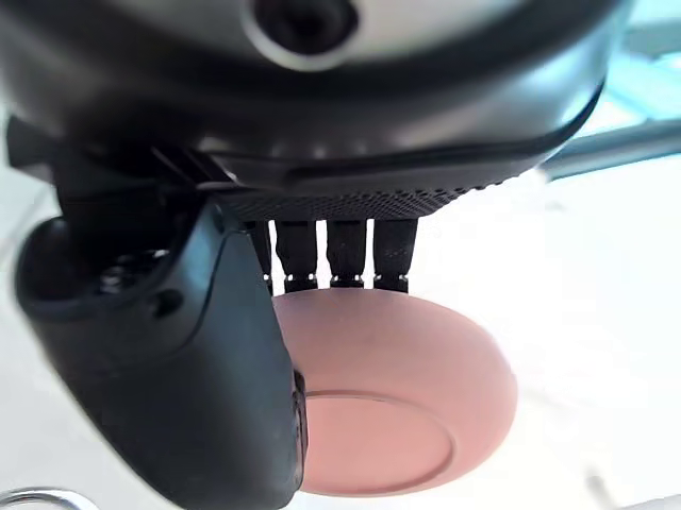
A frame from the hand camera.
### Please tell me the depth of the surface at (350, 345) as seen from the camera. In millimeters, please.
114 millimeters

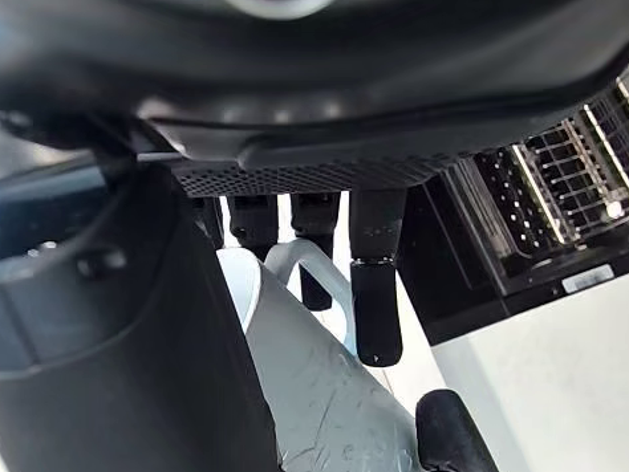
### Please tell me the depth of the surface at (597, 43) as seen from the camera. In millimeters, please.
51 millimeters

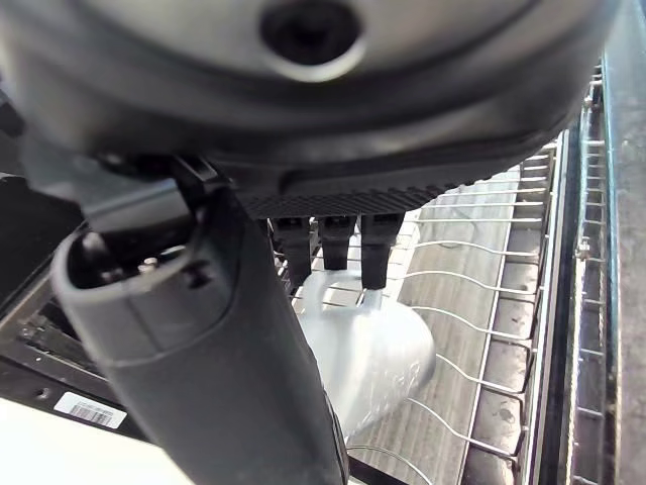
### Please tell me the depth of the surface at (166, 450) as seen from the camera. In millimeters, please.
62 millimeters

